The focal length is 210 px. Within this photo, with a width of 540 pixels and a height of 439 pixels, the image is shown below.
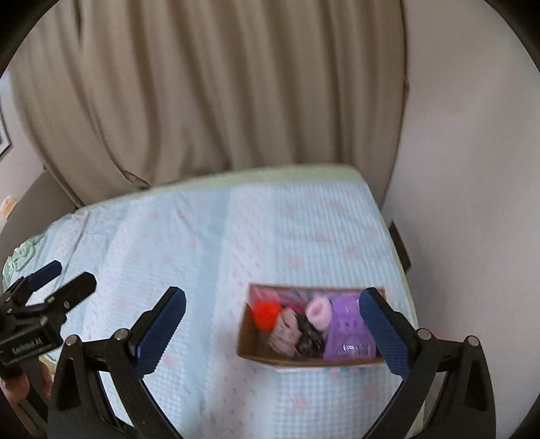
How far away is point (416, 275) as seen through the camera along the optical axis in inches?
24.64

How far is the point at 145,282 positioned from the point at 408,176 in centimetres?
99.9

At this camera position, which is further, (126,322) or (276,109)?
(276,109)

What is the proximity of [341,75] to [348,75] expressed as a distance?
2.4 centimetres

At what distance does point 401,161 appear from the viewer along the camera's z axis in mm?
674

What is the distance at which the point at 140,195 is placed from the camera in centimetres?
88.9

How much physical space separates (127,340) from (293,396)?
0.446 metres

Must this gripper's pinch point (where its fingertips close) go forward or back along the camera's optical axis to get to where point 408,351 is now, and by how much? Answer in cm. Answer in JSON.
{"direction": "back", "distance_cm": 7.1}

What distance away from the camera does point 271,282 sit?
54.6 cm

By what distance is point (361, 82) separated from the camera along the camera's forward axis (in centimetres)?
52.6

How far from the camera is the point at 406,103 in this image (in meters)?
0.526

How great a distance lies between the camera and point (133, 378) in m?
0.044

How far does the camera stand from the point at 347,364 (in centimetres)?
30.9

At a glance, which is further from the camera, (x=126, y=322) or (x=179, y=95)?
(x=179, y=95)

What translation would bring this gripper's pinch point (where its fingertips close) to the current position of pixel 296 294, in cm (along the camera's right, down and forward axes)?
(5.3, 10.7, 31.6)

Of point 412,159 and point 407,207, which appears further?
point 407,207

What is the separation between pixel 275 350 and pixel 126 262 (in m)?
0.620

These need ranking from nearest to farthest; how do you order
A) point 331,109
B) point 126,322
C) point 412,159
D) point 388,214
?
point 126,322 → point 412,159 → point 331,109 → point 388,214

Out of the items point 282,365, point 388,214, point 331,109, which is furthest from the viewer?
point 388,214

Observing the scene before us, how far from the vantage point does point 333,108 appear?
2.181 ft

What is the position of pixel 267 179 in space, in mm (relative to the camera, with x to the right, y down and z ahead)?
(-21, -198, 821)

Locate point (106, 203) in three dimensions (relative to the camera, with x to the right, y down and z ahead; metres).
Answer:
(-0.955, -0.149, 0.910)

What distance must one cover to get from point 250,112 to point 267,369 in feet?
2.777

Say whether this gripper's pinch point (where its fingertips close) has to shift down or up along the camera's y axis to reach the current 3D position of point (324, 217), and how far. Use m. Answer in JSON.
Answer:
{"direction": "up", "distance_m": 0.074}

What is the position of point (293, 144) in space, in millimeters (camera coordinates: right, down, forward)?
(87, -351, 814)

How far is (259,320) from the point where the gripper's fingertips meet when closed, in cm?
34.1

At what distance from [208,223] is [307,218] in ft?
1.107
